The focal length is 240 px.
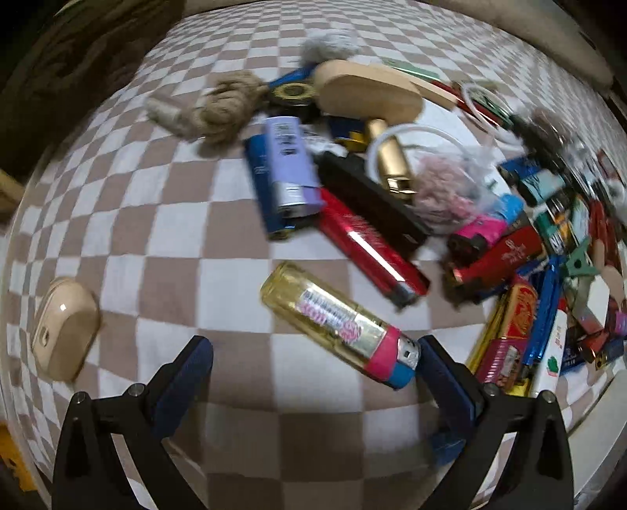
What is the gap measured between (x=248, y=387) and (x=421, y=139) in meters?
0.19

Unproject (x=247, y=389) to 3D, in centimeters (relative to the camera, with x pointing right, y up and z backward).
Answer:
(-2.9, -5.5, -9.8)

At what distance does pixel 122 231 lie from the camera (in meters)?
0.13

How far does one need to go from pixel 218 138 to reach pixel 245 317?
120 millimetres

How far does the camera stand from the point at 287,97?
148 millimetres

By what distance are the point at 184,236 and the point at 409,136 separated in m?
0.17

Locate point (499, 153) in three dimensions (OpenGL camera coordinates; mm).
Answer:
(161, 98, -140)

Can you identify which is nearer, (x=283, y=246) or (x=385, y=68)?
(x=283, y=246)

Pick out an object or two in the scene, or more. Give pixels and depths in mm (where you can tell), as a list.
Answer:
- beige case (63, 330)
- red lighter (368, 247): 113 mm
- rope knot (220, 106)
- lilac lighter (290, 165): 119 mm
- brown-and-white checkered cloth (176, 220): 128 mm
- yellow lighter (337, 314): 101 mm

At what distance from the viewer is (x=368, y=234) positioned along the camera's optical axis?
115 mm

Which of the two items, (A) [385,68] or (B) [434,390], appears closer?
(B) [434,390]

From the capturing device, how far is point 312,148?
0.444ft

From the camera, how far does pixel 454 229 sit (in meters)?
0.11

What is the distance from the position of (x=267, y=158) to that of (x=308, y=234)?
0.165 feet

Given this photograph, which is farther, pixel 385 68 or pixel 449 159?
pixel 385 68

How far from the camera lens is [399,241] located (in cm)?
11.4

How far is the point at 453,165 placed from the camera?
0.362 ft

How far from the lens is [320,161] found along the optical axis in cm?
12.5
